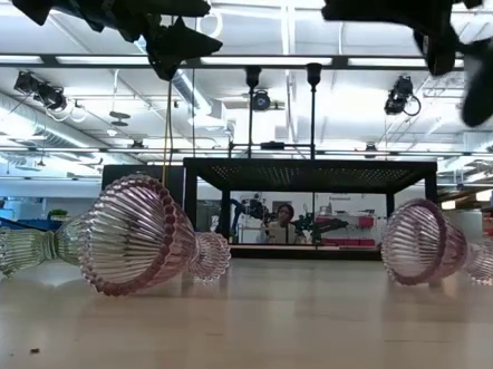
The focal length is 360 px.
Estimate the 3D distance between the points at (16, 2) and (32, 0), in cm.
1.7
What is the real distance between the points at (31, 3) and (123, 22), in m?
0.108
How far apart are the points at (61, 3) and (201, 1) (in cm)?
16.1
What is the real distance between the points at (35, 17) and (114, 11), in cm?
11.3
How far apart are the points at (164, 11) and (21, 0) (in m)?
0.168
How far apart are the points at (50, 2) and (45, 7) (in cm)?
2.6
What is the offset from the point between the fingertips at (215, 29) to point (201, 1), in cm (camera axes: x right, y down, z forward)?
-0.8, -1.3, -2.8
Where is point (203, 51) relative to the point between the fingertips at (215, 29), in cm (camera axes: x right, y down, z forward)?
-1.9, 1.2, 2.6
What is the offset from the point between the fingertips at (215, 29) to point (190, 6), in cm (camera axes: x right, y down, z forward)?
-1.7, -0.7, -3.1
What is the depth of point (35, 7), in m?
0.394
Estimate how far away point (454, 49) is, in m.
0.291
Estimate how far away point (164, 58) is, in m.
0.411
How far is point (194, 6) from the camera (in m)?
0.342
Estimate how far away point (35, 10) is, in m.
0.395
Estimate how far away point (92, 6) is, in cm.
36.9
